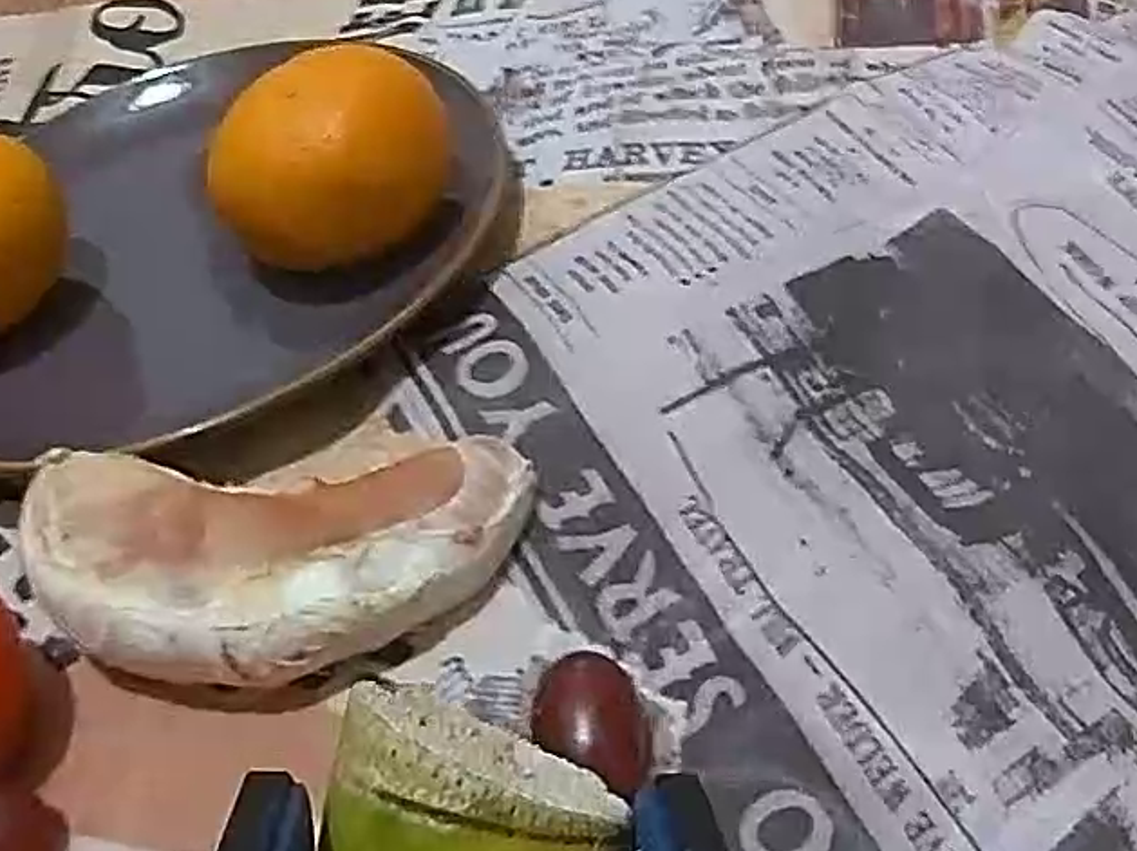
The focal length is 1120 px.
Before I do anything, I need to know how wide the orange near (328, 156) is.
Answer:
6.2 cm.
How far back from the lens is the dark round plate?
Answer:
29.2 cm.
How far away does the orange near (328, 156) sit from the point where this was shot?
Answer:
25.5 cm.
